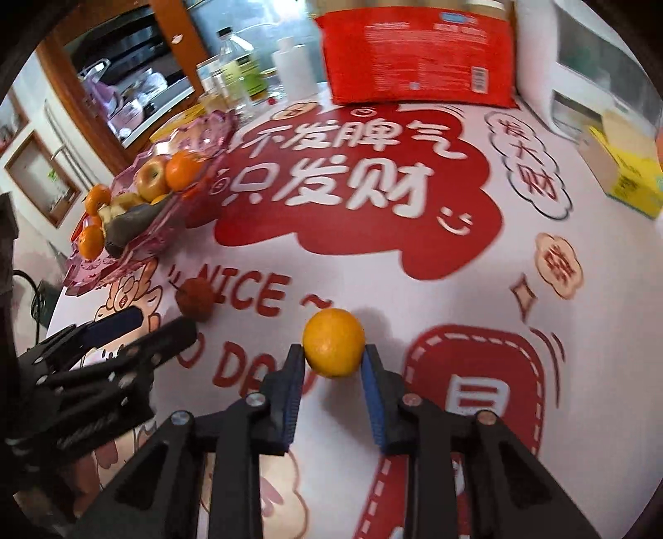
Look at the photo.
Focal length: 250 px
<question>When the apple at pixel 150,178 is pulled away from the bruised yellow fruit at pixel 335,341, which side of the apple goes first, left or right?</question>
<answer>left</answer>
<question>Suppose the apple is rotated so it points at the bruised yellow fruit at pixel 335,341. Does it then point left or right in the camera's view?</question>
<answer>right</answer>
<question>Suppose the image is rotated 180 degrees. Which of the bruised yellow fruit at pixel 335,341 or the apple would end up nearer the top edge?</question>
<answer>the bruised yellow fruit</answer>
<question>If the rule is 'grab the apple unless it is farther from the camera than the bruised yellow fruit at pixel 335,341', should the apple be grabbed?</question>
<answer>no</answer>
